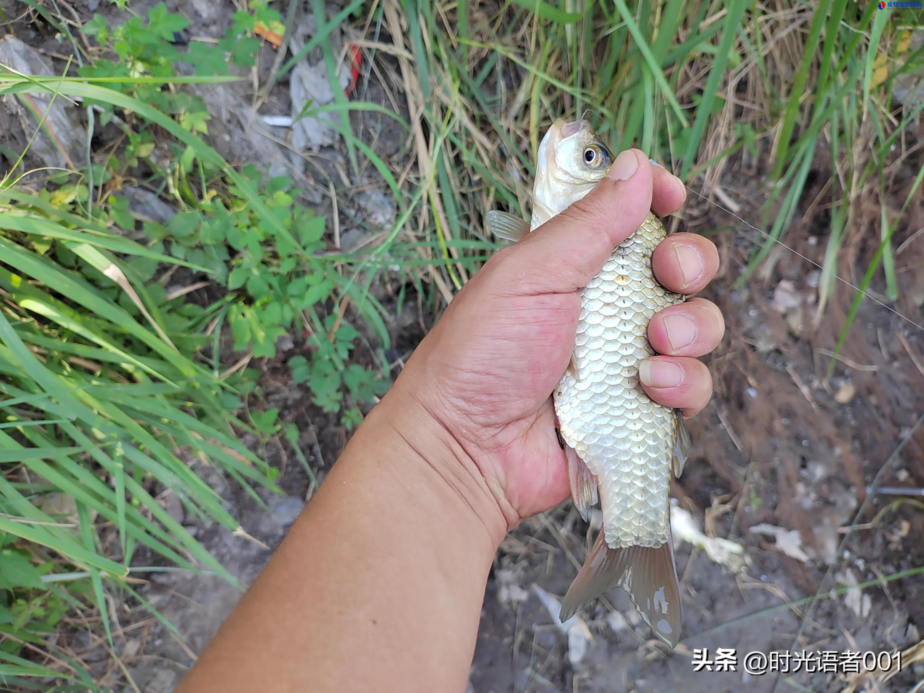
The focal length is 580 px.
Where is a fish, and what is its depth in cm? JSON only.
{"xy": [612, 396], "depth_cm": 19.2}
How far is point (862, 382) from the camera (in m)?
0.277
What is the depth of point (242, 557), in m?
0.268
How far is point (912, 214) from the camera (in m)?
0.265
